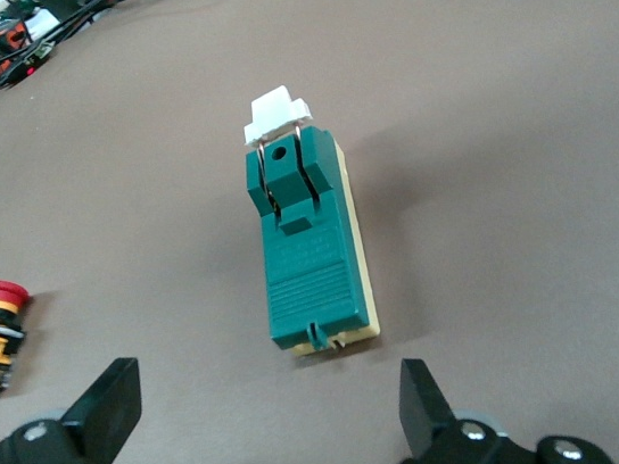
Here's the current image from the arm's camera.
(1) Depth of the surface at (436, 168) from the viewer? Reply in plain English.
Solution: I'd estimate 23.6 cm.
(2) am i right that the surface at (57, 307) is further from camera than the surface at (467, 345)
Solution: yes
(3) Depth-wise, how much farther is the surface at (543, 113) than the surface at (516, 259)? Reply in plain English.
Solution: The gap is 3.0 cm.
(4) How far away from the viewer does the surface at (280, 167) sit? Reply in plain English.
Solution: Roughly 22.1 cm.
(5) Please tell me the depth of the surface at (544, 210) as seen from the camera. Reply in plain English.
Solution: About 19.9 cm from the camera.
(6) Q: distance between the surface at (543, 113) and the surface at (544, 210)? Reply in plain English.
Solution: The distance is about 5.9 cm.
